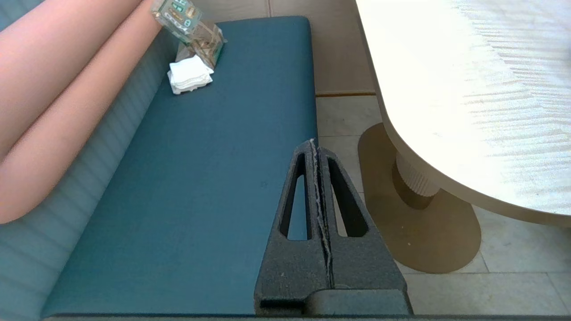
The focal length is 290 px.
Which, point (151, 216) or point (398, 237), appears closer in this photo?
point (151, 216)

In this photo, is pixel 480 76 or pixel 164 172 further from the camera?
pixel 164 172

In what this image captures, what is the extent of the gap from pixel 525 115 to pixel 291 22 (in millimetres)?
1124

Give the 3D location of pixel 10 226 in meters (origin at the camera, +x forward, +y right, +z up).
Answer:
(0.512, -0.493, -0.118)

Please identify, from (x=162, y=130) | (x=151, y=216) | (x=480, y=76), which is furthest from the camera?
(x=162, y=130)

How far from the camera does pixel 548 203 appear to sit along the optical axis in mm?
274

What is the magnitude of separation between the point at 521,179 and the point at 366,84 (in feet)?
4.783

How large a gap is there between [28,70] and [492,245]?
4.531ft

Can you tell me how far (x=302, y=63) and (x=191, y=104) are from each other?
419 mm

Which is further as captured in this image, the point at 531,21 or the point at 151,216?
the point at 151,216

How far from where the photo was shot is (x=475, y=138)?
0.331m

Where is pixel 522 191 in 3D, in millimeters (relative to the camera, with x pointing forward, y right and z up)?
(284, 232, -30)

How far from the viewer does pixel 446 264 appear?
98.9 centimetres

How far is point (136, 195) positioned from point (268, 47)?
2.454ft

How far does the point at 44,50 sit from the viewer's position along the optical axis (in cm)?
55.9

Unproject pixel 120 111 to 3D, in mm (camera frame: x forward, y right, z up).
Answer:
(823, -473, 141)

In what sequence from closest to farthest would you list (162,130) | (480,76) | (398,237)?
(480,76), (162,130), (398,237)

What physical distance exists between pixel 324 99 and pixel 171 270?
4.442 feet

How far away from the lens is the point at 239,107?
0.892 m

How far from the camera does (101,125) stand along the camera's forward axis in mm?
750

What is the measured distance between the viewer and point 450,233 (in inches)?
41.62

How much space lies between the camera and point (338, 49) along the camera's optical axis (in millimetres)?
1528

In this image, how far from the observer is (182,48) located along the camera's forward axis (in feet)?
3.674
